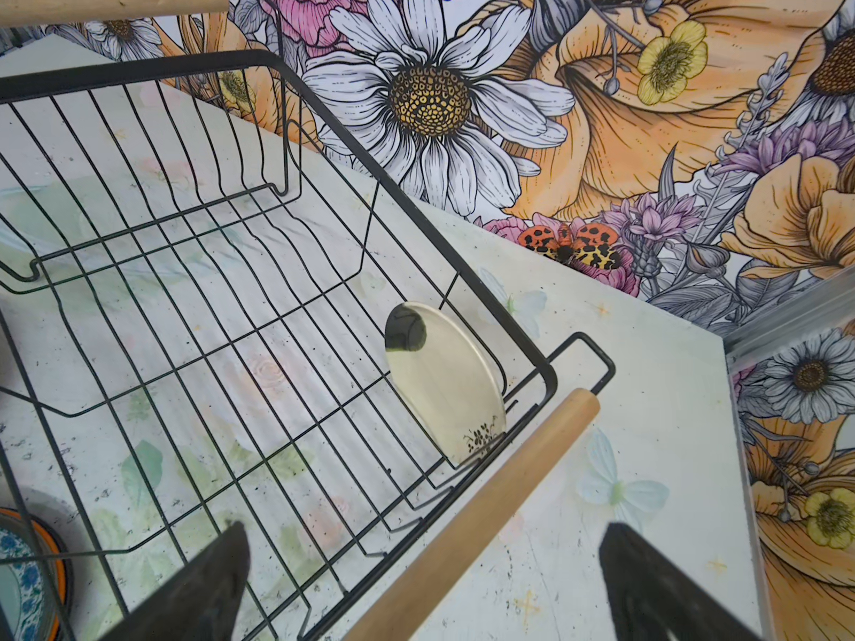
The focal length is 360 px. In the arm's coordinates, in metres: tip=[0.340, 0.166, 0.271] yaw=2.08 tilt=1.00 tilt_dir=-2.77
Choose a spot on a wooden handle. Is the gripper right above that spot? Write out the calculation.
Wooden handle: at (483, 500)
Going straight down, the gripper lands at: (361, 554)
Gap right in the picture ≈ 0.044 m
Gap up in the picture ≈ 0.019 m
Picture right, in the arm's axes = (cos(yaw), sin(yaw)) = (cos(2.08), sin(2.08)) = (-0.487, 0.873)
Picture up, in the arm's axes = (-sin(yaw), cos(yaw)) = (-0.873, -0.487)
Move = gap right × picture right + gap up × picture up = 0.044 × (-0.487, 0.873) + 0.019 × (-0.873, -0.487) = (-0.038, 0.029) m
New position = tip + move = (0.340, 0.166) + (-0.038, 0.029) = (0.302, 0.195) m
Distance to move = √((-0.038)² + 0.029²) = 0.048 m
Lined up (within 0.02 m)? 0.048 ≥ 0.02, so no
